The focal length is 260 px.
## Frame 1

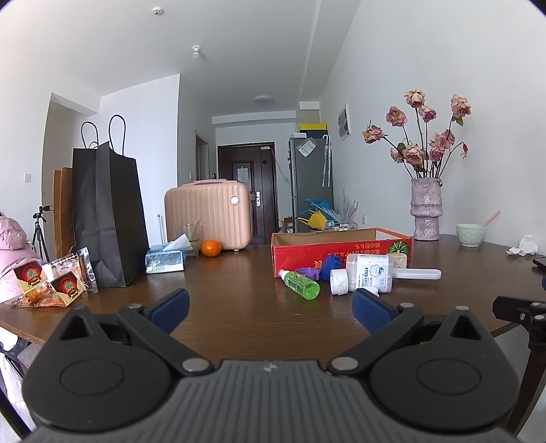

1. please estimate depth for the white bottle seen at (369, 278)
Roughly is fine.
about 0.41 meters
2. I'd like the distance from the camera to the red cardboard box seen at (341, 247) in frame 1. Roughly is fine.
about 0.54 meters
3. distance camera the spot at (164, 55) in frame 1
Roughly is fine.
about 2.30 meters
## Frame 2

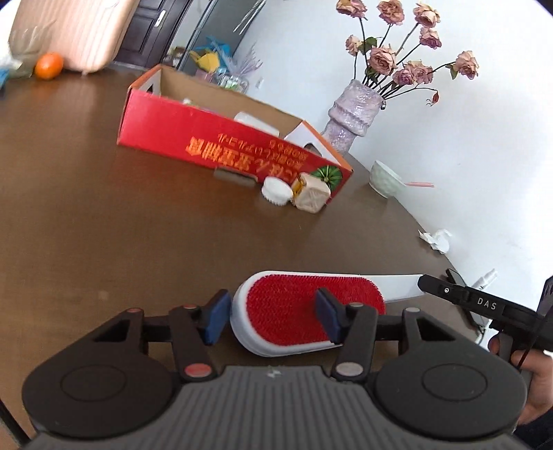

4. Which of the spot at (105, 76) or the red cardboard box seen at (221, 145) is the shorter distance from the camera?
the red cardboard box seen at (221, 145)
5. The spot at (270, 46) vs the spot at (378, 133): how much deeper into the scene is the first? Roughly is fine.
about 0.92 meters
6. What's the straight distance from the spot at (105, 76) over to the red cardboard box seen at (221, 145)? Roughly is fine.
about 0.42 meters
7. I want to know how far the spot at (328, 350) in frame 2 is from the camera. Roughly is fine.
about 0.19 meters
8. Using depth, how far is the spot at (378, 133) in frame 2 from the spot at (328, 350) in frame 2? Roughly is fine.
about 0.89 meters
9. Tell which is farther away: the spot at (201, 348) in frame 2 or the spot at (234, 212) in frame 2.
the spot at (234, 212) in frame 2
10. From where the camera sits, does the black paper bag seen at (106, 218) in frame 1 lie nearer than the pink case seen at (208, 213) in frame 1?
yes
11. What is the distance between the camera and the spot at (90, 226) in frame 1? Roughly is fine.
about 0.47 meters
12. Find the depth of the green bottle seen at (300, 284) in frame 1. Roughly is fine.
about 0.43 meters
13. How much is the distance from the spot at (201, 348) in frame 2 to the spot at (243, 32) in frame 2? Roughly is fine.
about 3.32 meters
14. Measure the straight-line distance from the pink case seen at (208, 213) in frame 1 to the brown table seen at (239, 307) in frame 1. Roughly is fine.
about 0.52 meters
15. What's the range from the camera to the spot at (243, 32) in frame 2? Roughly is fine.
about 2.36 meters
